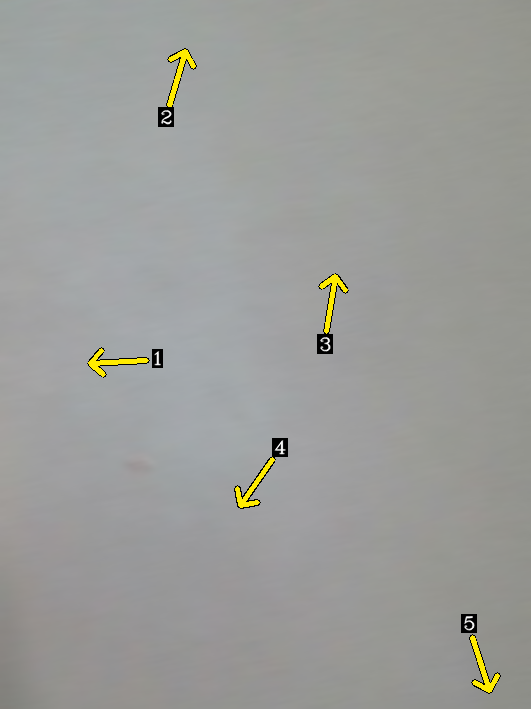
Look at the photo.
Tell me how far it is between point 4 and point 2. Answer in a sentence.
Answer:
The distance separating point 4 and point 2 is roughly 0.149 metres.
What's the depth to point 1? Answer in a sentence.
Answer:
The estimated depth of point 1 from the camera is 0.296 metres.
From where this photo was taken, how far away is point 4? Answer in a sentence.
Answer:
Measured from the camera, point 4 is 0.295 metres away.
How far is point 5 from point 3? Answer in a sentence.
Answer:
The vector from point 5 to point 3 has a length of 0.137 metres.
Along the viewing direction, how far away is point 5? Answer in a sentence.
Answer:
From the lens, point 5 is about 0.296 metres away.
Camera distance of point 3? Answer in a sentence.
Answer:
Point 3 is at a depth of 0.317 metres.
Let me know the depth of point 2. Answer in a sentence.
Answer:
In camera coordinates, point 2 has a depth of 0.325 metres.
